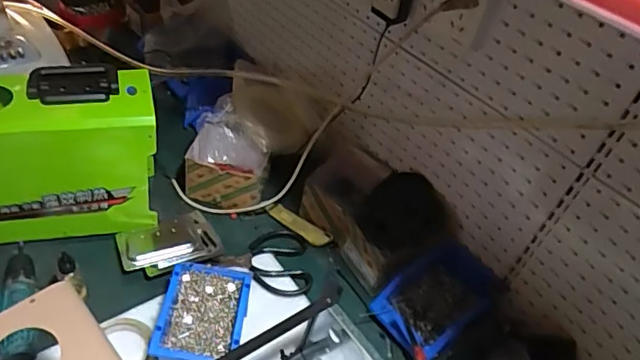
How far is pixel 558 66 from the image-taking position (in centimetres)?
67.4

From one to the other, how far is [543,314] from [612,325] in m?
0.094

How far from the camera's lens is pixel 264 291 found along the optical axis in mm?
847

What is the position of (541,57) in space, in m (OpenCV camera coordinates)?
(0.272, -0.153, 0.686)

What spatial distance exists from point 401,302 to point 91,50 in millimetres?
860

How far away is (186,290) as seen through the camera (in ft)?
2.506

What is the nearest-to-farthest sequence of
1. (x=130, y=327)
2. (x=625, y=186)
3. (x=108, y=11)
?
(x=625, y=186) < (x=130, y=327) < (x=108, y=11)

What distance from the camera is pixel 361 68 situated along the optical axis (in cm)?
93.7

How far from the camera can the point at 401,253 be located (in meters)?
0.838

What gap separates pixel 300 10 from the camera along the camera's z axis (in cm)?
99.8

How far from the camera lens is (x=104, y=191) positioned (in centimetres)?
78.7

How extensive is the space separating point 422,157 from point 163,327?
490 mm

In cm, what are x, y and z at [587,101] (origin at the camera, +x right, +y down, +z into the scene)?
(31.4, -9.3, 66.1)

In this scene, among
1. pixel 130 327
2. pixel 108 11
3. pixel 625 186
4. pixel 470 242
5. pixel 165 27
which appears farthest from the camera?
pixel 108 11

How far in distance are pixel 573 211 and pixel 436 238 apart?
0.744ft

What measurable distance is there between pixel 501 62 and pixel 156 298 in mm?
595

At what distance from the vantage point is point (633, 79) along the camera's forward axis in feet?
2.025

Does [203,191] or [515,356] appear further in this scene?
[203,191]

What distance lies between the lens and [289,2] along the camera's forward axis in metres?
1.008

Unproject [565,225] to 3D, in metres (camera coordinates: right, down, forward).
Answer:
(0.324, 0.060, 0.746)

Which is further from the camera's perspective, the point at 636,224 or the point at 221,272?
the point at 221,272

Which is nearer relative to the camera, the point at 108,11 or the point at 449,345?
the point at 449,345

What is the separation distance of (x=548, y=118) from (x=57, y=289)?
0.615 metres
